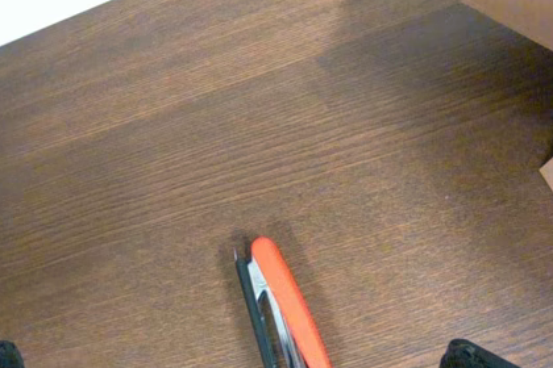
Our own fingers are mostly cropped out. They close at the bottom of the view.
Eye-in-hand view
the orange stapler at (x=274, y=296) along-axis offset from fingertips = 15.6 centimeters
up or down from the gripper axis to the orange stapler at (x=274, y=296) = down
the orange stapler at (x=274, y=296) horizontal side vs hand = right
